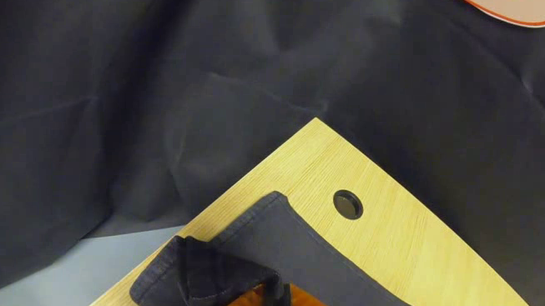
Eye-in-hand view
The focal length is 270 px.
[request] What's the distance to the spot at pixel (93, 293) from the camera position?
[A] 68.8 cm
[B] 147.6 cm
[reply] A
[request] Camera distance of the spot at pixel (83, 276)?
[A] 70.4 cm
[B] 147.4 cm
[reply] A
[request] Check: the spot at pixel (159, 238) nearer than 200 cm to camera?
[A] No
[B] Yes
[reply] B
[request] Please tell me the depth of the spot at pixel (111, 231) as seen from the camera.
[A] 82.4 cm
[B] 172.5 cm
[reply] A
[request] Tell me how far into the scene the spot at pixel (97, 274) sits, measured from the camera.
[A] 141.4 cm
[B] 73.4 cm
[reply] B
